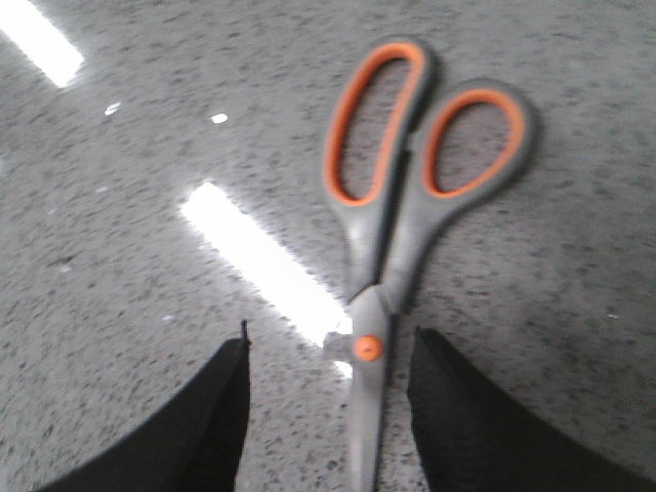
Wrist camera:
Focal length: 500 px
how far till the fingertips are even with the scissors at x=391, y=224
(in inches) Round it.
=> 3
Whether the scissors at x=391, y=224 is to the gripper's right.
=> yes
